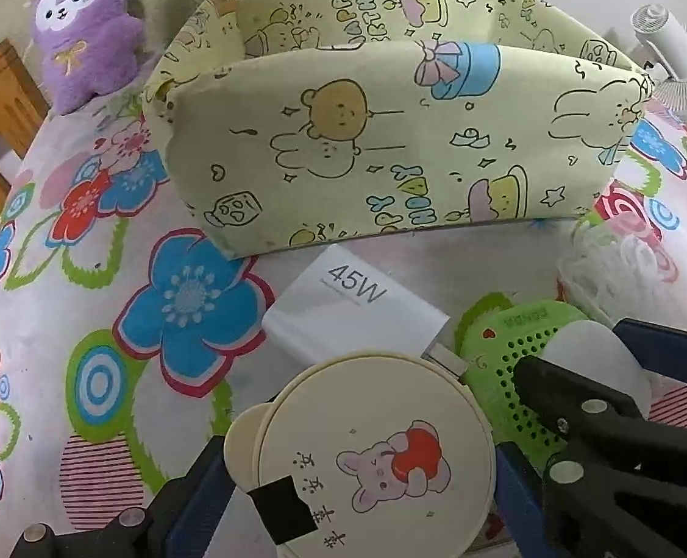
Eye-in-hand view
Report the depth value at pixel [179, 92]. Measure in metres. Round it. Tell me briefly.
Pixel [179, 92] sits 0.09 metres from the camera.

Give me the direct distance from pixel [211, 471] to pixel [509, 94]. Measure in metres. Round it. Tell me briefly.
Going straight from pixel [211, 471] to pixel [509, 94] covers 0.15 metres.

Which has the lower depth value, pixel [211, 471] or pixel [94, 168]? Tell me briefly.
Of pixel [94, 168] and pixel [211, 471], the one nearer the lens is pixel [211, 471].

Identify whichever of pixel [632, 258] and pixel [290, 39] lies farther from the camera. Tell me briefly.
Comparing pixel [632, 258] with pixel [290, 39], the object at greater depth is pixel [290, 39].

